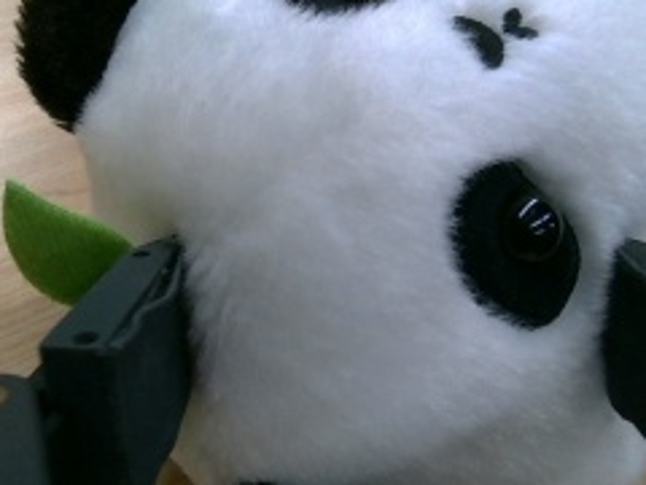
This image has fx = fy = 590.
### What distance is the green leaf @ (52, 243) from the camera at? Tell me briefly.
Estimated at 10.5 centimetres.

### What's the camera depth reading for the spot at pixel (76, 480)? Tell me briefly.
7.0 centimetres or so.

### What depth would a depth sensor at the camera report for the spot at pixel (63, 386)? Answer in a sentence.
It's about 6.6 centimetres away.

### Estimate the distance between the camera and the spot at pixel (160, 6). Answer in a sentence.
I'd say 11.1 centimetres.

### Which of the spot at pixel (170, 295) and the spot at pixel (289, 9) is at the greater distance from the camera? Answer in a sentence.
I'd go with the spot at pixel (289, 9).

